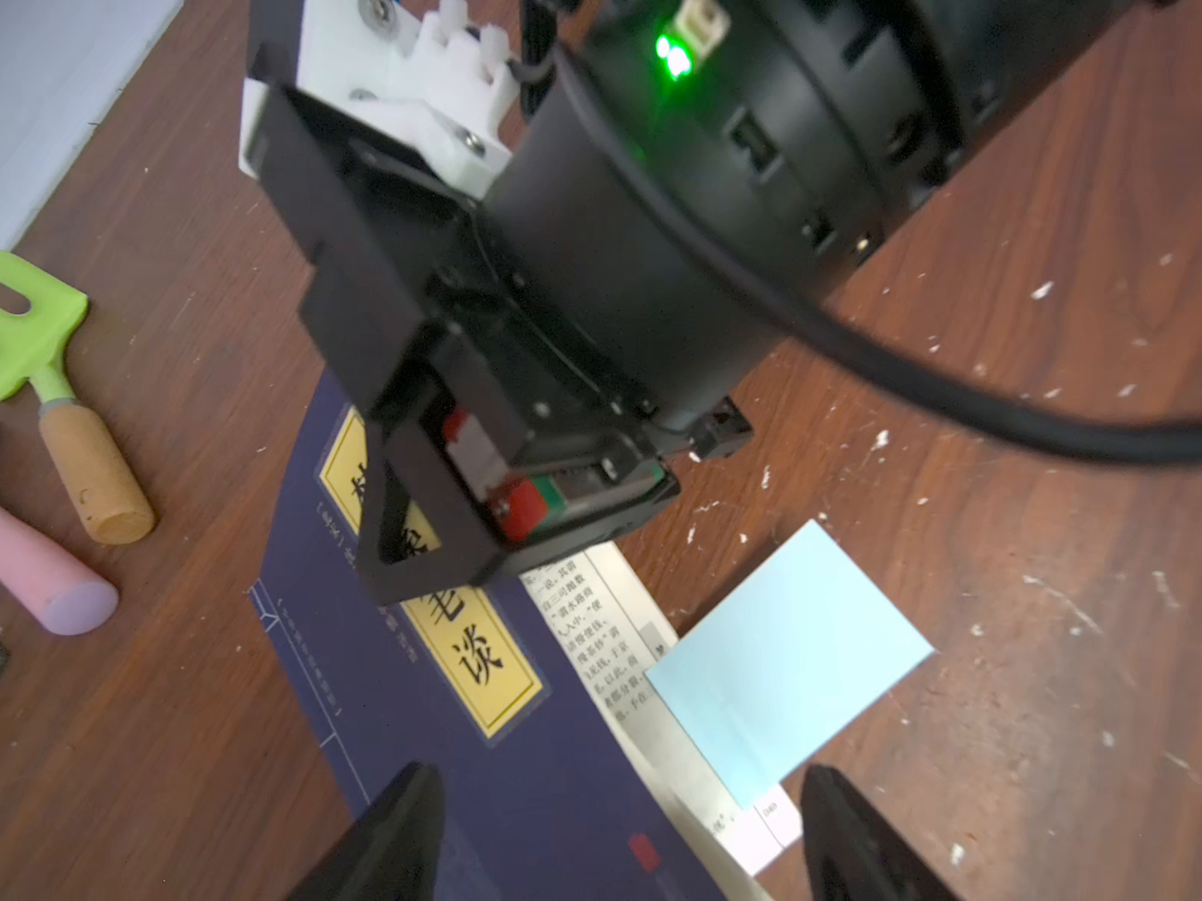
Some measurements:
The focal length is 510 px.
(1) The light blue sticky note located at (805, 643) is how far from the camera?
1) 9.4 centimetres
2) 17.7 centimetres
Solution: 2
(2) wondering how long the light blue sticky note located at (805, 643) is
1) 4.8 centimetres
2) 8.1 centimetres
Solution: 2
